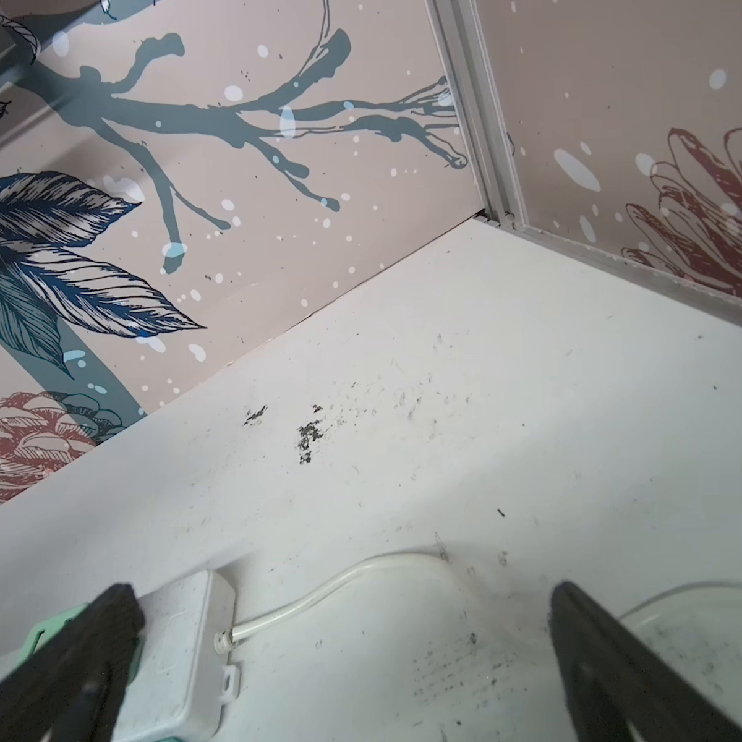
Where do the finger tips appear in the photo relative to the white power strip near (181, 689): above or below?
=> above
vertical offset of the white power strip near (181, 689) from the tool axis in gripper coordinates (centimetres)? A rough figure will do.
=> 15 cm down
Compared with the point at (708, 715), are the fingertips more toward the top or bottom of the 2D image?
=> top
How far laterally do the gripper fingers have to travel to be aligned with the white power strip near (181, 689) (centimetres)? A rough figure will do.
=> 8 cm to the left
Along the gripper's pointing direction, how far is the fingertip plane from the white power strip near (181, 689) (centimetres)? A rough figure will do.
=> 6 cm
